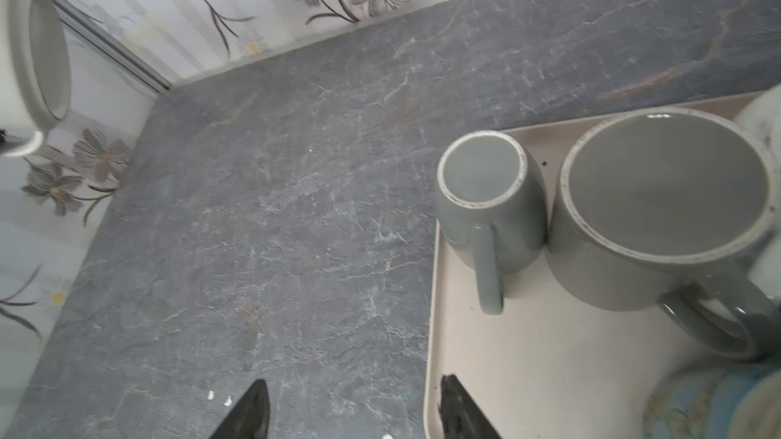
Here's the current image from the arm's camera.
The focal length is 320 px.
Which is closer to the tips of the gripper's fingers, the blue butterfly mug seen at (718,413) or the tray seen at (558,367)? The blue butterfly mug.
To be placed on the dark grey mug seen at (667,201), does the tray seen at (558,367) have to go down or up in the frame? Up.
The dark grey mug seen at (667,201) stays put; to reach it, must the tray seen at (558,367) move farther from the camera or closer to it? Closer.
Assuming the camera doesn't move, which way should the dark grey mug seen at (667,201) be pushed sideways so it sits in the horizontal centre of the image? Left.
